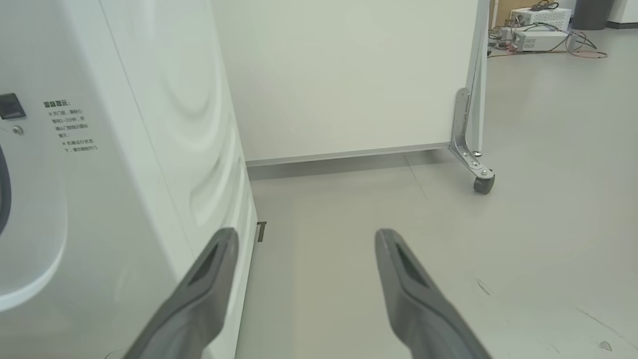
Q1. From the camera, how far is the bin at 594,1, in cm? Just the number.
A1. 332.6

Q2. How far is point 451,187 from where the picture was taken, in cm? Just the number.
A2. 101.2

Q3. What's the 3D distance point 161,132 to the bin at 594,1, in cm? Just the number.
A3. 413.3

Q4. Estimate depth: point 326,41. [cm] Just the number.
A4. 94.2

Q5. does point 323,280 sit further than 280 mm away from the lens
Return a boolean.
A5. True

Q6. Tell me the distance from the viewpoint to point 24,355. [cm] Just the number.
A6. 40.0

